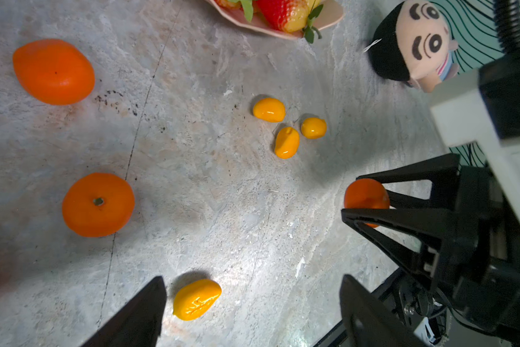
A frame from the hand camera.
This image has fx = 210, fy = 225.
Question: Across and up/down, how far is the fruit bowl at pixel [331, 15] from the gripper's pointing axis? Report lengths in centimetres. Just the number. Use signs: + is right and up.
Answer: +8.8, +12.2

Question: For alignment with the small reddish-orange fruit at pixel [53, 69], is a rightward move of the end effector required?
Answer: No

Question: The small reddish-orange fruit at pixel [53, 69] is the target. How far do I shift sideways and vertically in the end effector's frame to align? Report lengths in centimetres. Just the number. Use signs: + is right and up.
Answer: -13.2, +7.8

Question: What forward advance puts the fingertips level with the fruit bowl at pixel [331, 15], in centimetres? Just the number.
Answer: 21.9

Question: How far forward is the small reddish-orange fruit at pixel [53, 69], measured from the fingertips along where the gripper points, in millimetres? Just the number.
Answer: 87

